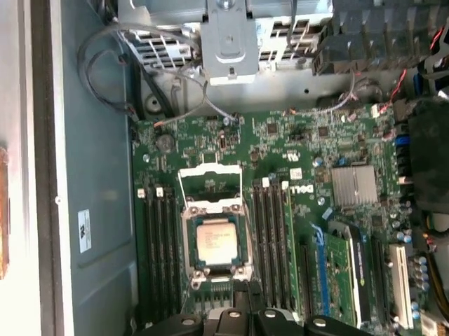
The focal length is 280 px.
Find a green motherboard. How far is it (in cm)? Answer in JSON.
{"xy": [317, 222], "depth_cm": 31.4}
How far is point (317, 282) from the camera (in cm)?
30.8
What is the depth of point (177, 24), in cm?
24.7
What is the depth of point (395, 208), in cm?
31.4
